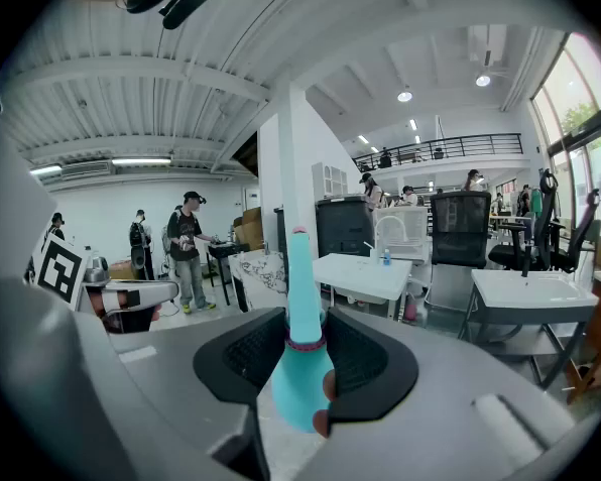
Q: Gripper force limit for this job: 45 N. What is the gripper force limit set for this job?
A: The gripper force limit is 45 N.
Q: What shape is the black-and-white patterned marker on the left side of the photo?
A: It is square.
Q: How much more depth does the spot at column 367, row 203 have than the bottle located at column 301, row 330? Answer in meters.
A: 1.3
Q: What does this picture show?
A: A gripper with black jaws holds a tapered teal object in a bright, white-walled workspace with tables, black office chairs and several people in the background.
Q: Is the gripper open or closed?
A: It is closed around a teal object.
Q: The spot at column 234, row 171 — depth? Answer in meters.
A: 3.9
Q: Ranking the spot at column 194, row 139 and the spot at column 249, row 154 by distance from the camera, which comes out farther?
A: spot at column 249, row 154
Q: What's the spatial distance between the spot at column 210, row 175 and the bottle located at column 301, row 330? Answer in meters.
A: 5.0
